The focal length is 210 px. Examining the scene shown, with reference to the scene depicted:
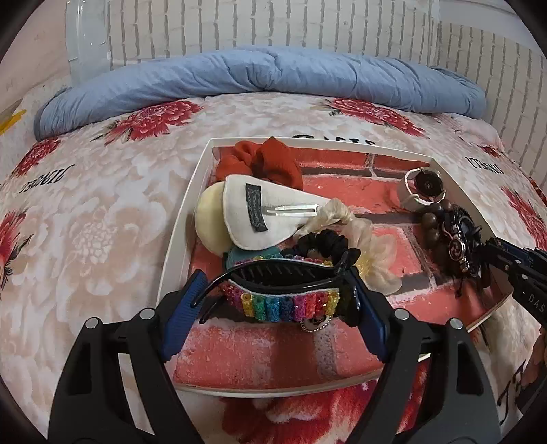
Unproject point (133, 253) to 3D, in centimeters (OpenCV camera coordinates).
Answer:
(-12.2, 3.2, 15.2)

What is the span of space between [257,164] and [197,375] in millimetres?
163

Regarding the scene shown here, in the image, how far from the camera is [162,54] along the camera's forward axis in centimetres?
67.1

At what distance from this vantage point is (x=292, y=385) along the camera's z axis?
9.3 cm

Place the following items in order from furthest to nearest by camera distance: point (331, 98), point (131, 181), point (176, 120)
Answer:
point (331, 98), point (176, 120), point (131, 181)

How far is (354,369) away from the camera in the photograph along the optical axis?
3.90 inches

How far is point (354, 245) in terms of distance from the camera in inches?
5.29

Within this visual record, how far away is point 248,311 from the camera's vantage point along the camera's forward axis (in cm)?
9.7

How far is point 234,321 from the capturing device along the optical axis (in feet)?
0.397

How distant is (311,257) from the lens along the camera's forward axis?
0.453ft

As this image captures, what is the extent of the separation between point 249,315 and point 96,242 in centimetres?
17.2

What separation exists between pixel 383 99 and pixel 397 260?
24.97 inches

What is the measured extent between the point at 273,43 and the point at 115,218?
39.31 inches

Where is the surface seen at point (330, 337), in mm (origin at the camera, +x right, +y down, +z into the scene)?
(36, 77, 115)

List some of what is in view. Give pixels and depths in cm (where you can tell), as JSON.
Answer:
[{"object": "white snap clip", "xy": [253, 211], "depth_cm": 13.3}, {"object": "black scrunchie", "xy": [321, 242], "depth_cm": 13.9}, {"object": "white tray", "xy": [184, 218], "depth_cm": 14.7}, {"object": "orange scrunchie", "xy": [263, 164], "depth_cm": 16.9}, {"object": "rainbow glitter band", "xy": [283, 303]}, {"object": "cream flower scrunchie", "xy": [372, 245], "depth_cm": 13.7}]

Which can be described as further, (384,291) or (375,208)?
(375,208)

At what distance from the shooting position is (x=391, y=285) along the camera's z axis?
5.04 inches

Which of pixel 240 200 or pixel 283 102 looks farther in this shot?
pixel 283 102
